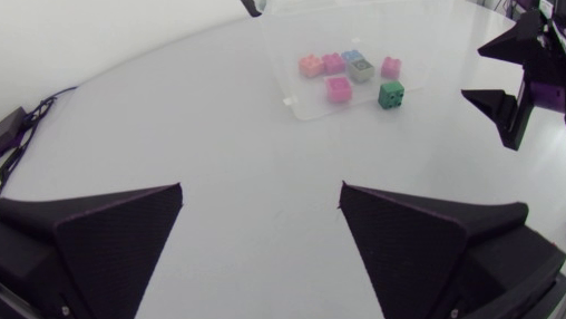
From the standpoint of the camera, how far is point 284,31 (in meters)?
0.229

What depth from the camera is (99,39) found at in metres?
0.456

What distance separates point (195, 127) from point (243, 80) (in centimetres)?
12.2

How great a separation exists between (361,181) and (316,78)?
133mm

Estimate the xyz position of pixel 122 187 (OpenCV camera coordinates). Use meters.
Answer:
(-0.220, 0.046, 0.298)

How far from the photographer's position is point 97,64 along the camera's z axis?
49.7 cm

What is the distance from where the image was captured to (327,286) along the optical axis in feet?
0.699

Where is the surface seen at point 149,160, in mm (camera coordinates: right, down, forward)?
(-188, 5, 324)

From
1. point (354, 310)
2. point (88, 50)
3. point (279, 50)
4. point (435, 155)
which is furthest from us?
point (88, 50)

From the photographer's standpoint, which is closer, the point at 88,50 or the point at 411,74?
the point at 411,74

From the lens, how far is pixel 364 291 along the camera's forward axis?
20.5cm

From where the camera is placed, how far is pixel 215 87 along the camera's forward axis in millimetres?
410

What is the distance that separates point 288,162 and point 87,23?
23.09 inches

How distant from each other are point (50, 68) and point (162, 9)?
14.15 inches

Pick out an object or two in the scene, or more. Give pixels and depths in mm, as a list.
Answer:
- container [348,20]: 234 mm

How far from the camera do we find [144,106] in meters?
0.402

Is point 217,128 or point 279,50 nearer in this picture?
point 279,50

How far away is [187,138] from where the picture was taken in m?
0.342
